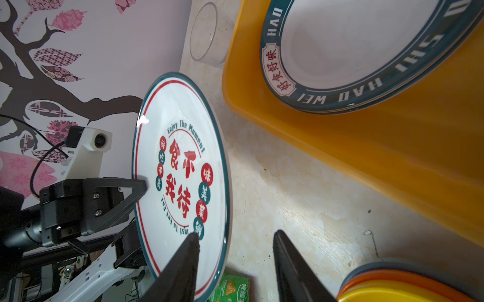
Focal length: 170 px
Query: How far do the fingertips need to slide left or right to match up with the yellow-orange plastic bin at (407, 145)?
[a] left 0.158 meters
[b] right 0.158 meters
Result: [b] right 0.158 meters
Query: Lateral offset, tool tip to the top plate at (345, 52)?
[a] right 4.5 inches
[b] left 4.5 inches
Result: [a] right 4.5 inches
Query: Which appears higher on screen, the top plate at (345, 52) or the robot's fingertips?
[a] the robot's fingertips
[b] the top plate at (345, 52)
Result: [b] the top plate at (345, 52)
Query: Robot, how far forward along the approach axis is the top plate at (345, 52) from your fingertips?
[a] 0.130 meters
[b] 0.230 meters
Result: [a] 0.130 meters
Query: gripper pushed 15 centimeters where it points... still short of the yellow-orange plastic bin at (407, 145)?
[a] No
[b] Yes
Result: [a] No
